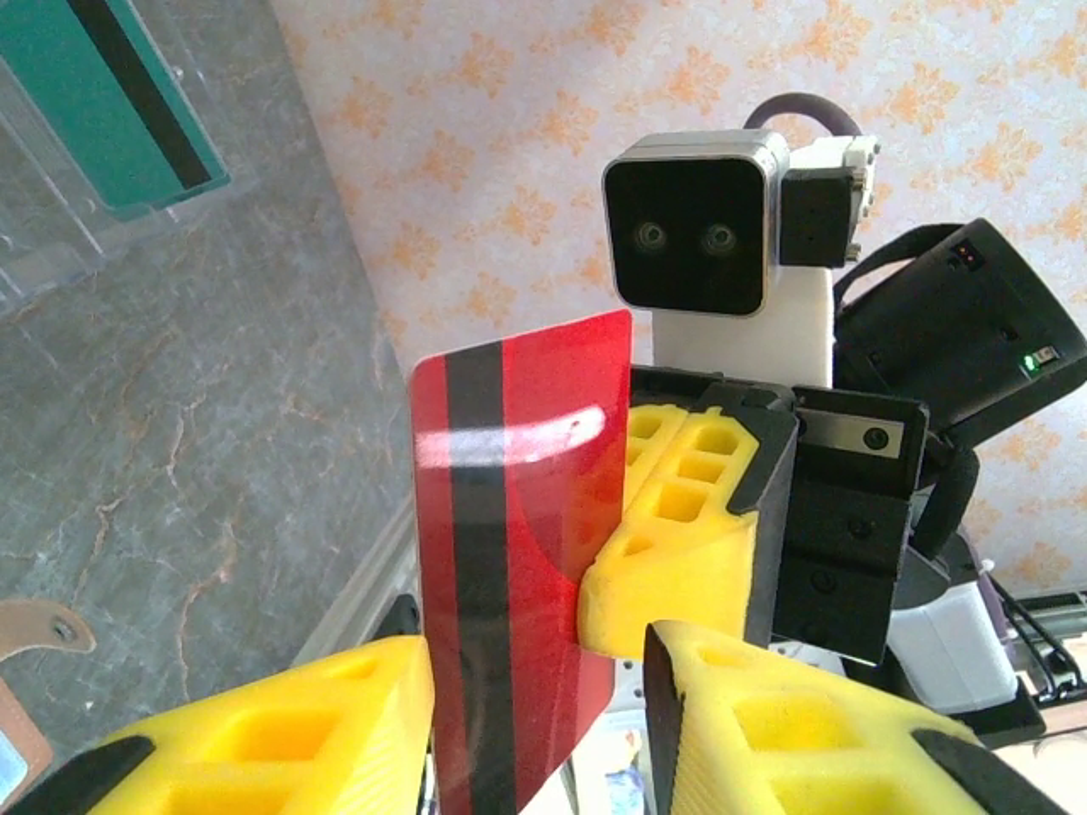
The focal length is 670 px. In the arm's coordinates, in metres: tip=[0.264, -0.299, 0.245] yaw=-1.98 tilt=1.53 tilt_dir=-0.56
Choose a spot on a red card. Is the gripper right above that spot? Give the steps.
Red card: pixel (510, 561)
Going straight down, the gripper lands at: (478, 668)
Gap right in the picture ≈ -0.007 m (measured in the arm's xy plane; from this camera angle, the point appears right of the landing spot)
Gap up in the picture ≈ 0.013 m
Picture right, in the arm's axes = (cos(yaw), sin(yaw)) = (cos(-1.98), sin(-1.98)) = (-0.398, -0.917)
Picture up, in the arm's axes = (-sin(yaw), cos(yaw)) = (0.917, -0.398)
Move = gap right × picture right + gap up × picture up = -0.007 × (-0.398, -0.917) + 0.013 × (0.917, -0.398) = (0.015, 0.001) m
Goal = tip + move = (0.264, -0.299) + (0.015, 0.001) = (0.279, -0.298) m
Distance to move = √(0.015² + 0.001²) = 0.015 m
Lined up (within 0.02 m)? 0.015 < 0.02, so yes
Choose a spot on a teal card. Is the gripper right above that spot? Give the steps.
Teal card: pixel (111, 94)
Going straight down, the gripper lands at: (478, 668)
Gap right in the picture ≈ -0.085 m
Gap up in the picture ≈ 0.224 m
Picture right, in the arm's axes = (cos(yaw), sin(yaw)) = (cos(-1.98), sin(-1.98)) = (-0.398, -0.917)
Picture up, in the arm's axes = (-sin(yaw), cos(yaw)) = (0.917, -0.398)
Move = gap right × picture right + gap up × picture up = -0.085 × (-0.398, -0.917) + 0.224 × (0.917, -0.398) = (0.239, -0.011) m
Goal = tip + move = (0.264, -0.299) + (0.239, -0.011) = (0.503, -0.310) m
Distance to move = √(0.239² + (-0.011)²) = 0.239 m
Lined up (within 0.02 m)? 0.239 ≥ 0.02, so no
